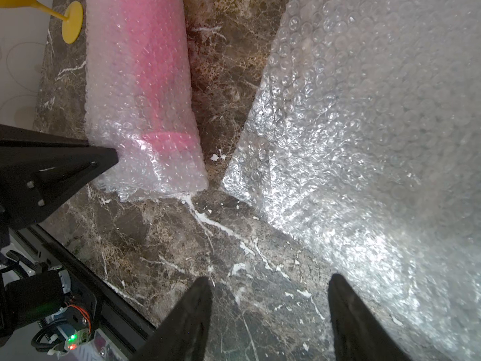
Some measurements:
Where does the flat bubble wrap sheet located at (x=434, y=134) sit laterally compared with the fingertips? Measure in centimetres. right by 11.1 cm
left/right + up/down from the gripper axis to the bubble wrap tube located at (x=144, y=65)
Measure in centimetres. left by 11.9 cm; up by 6.8 cm
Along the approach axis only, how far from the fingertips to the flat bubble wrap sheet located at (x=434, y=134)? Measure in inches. 3.2 in
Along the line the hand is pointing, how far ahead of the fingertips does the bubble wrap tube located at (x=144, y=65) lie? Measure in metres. 0.162 m
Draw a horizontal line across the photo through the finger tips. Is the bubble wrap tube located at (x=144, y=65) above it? yes
